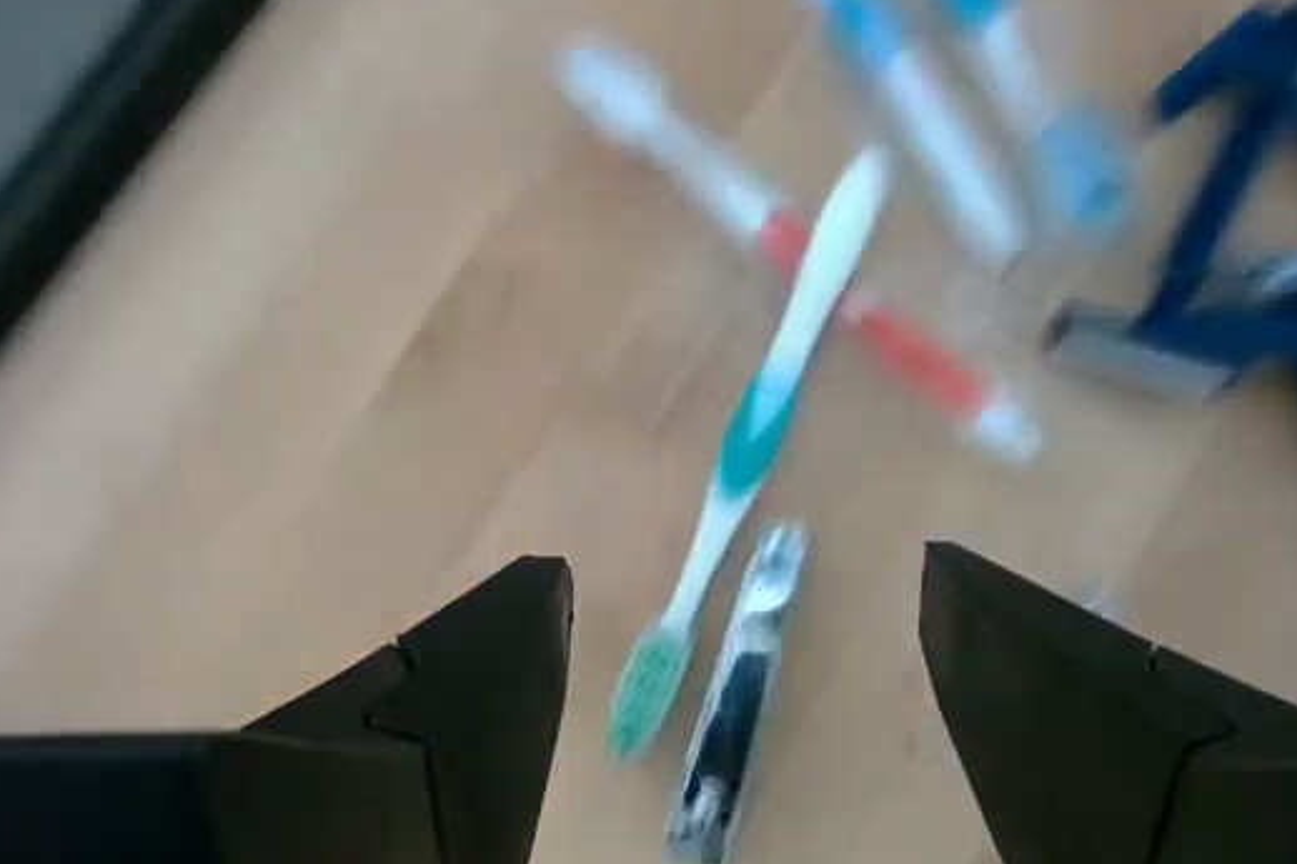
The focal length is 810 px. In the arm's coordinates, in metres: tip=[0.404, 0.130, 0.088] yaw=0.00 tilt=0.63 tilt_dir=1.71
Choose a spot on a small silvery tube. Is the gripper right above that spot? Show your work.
Small silvery tube: pixel (732, 697)
Going straight down, the gripper lands at: (749, 608)
Error right in the image ≈ -0.005 m
Error up in the image ≈ -0.019 m
Image right, in the arm's axes = (cos(yaw), sin(yaw)) = (cos(0.00), sin(0.00)) = (1.000, 0.000)
Image up, in the arm's axes = (-sin(yaw), cos(yaw)) = (0.000, 1.000)
Move = error right × image right + error up × image up = -0.005 × (1.000, 0.000) + (-0.019) × (0.000, 1.000) = (-0.005, -0.019) m
Goal = tip + move = (0.404, 0.130) + (-0.005, -0.019) = (0.399, 0.111) m
Distance to move = √((-0.005)² + (-0.019)²) = 0.01965 m
Lined up (within 0.02 m)? 0.01965 < 0.02, so yes
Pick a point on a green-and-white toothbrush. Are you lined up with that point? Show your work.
Green-and-white toothbrush: pixel (774, 399)
Going straight down, the gripper lands at: (749, 608)
Error right in the image ≈ 0.007 m
Error up in the image ≈ 0.048 m
Image right, in the arm's axes = (cos(yaw), sin(yaw)) = (cos(0.00), sin(0.00)) = (1.000, 0.000)
Image up, in the arm's axes = (-sin(yaw), cos(yaw)) = (0.000, 1.000)
Move = error right × image right + error up × image up = 0.007 × (1.000, 0.000) + 0.048 × (0.000, 1.000) = (0.007, 0.048) m
Goal = tip + move = (0.404, 0.130) + (0.007, 0.048) = (0.411, 0.178) m
Distance to move = √(0.007² + 0.048²) = 0.049 m
Lined up (within 0.02 m)? 0.049 ≥ 0.02, so no
